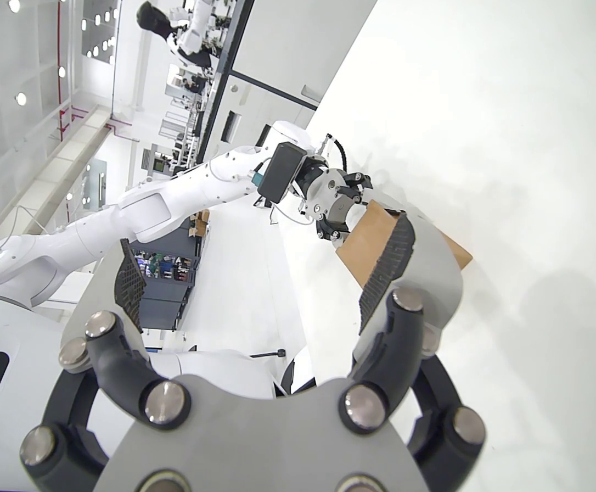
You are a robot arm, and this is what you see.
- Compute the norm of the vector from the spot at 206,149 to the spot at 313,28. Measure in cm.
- The distance is about 51.9 centimeters.
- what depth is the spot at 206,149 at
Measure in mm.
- About 915 millimeters.
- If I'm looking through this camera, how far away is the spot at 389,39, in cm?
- Somewhere near 44.4 centimeters.
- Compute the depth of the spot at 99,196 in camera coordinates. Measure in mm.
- About 5476 millimeters.
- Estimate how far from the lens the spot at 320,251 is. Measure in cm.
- It's about 52.7 centimeters away.
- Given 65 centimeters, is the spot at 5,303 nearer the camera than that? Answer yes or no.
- yes
